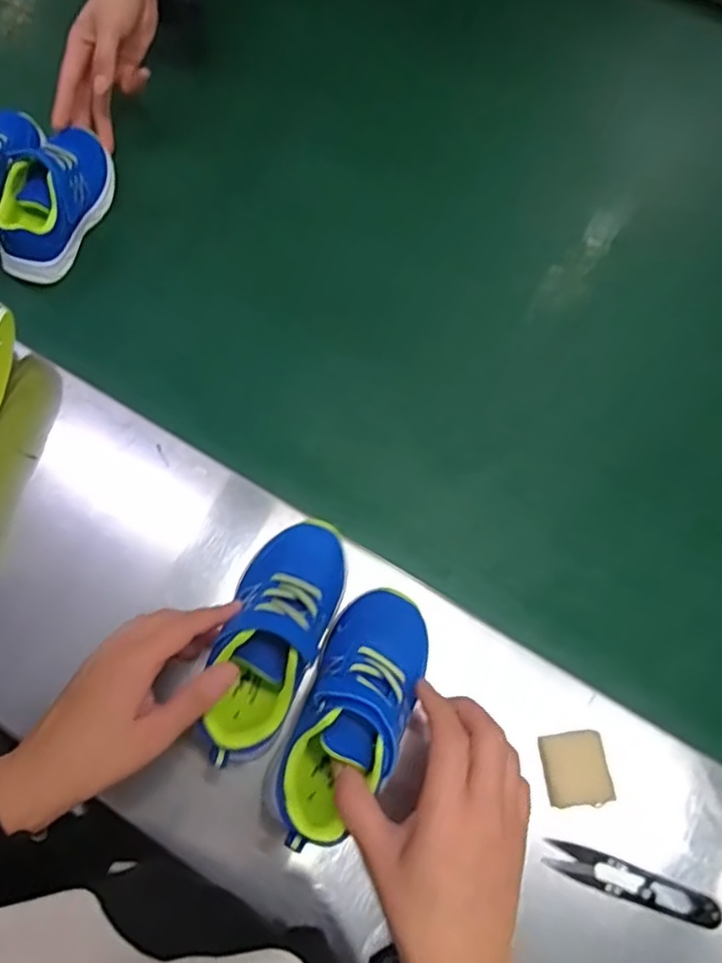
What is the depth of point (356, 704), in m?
0.353
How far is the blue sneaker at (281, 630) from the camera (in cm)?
40.0
